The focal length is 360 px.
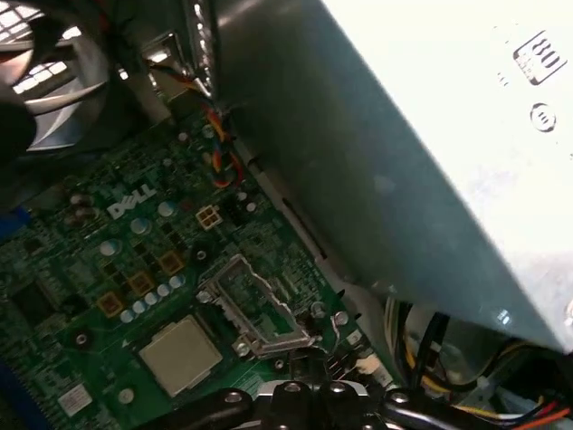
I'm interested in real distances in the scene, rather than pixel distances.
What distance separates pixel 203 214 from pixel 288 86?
10.4 cm

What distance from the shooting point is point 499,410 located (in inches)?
8.77

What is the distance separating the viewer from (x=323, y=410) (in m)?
0.101

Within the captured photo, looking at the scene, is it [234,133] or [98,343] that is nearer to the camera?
[98,343]

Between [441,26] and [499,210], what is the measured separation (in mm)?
40

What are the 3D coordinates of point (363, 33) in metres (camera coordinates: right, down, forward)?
(0.015, -0.036, 0.072)

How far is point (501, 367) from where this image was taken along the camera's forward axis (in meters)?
0.224

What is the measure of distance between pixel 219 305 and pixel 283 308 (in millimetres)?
36

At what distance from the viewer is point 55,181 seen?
145mm

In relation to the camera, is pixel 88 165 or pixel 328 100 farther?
pixel 88 165

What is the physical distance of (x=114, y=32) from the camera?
0.103 m

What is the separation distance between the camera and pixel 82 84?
13.4cm

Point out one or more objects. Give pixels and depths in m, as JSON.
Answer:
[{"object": "grey metal housing", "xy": [387, 159], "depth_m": 0.087}, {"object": "cpu", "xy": [180, 355], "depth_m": 0.188}]

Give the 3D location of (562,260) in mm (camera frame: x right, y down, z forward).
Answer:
(57, 9, 73)

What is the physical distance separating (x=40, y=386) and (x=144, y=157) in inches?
5.18

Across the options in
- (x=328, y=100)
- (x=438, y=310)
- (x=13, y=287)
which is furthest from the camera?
(x=13, y=287)

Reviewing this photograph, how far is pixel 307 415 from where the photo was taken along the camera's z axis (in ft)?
0.302

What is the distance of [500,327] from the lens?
0.289 feet
